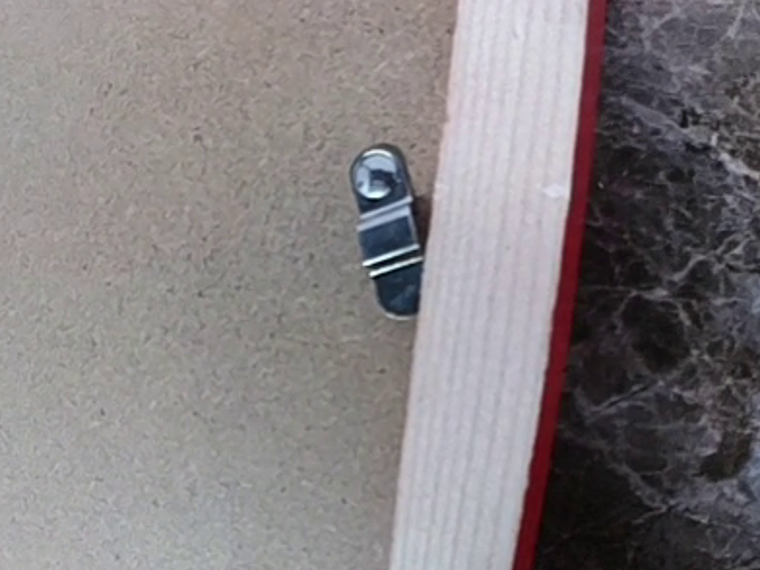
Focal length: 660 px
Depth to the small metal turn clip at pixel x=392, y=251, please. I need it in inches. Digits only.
3.4
